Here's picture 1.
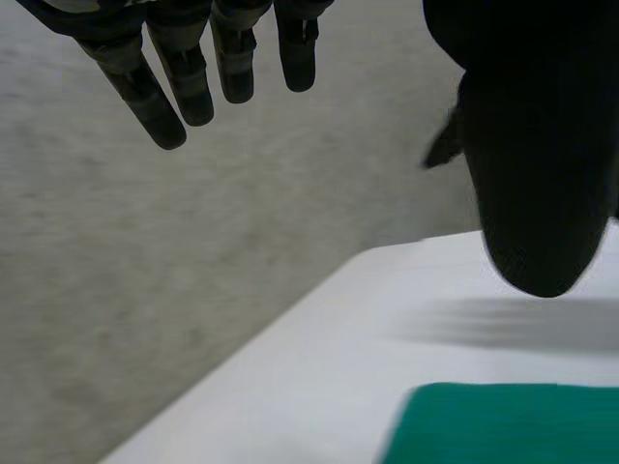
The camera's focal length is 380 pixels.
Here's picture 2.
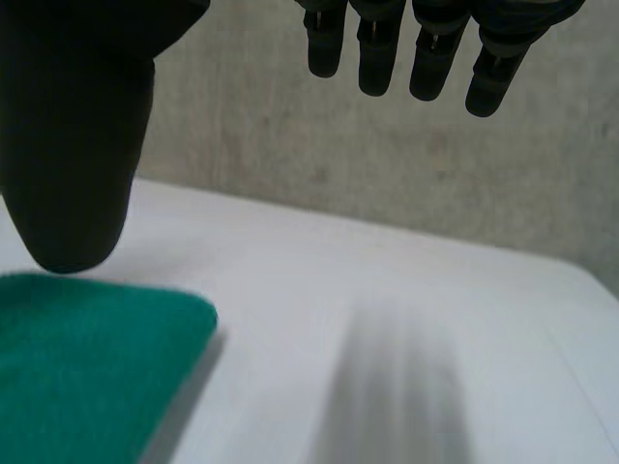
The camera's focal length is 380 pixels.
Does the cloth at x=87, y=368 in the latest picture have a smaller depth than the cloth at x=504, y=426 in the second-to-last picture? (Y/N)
Y
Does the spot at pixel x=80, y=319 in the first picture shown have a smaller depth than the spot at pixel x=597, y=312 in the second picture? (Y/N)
N
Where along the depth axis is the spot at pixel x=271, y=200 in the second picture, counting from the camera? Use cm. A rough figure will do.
about 72 centimeters
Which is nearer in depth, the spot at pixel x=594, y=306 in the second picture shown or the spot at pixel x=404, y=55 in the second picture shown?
the spot at pixel x=594, y=306 in the second picture shown
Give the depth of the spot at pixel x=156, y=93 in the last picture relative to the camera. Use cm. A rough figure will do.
about 73 centimeters
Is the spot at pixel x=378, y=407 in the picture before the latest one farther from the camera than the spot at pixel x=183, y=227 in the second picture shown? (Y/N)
N
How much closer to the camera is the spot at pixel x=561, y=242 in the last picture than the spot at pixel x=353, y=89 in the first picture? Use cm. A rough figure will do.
37 centimeters
